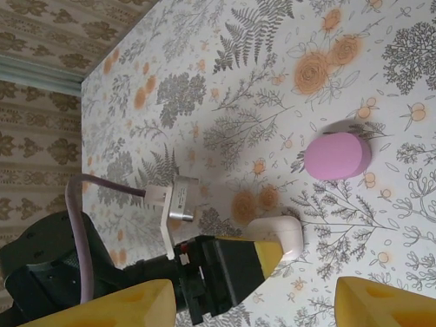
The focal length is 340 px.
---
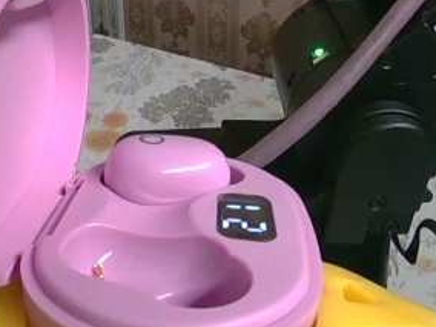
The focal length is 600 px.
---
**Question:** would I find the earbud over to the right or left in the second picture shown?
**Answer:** Left.

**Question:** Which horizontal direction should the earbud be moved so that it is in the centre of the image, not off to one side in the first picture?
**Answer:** Left.

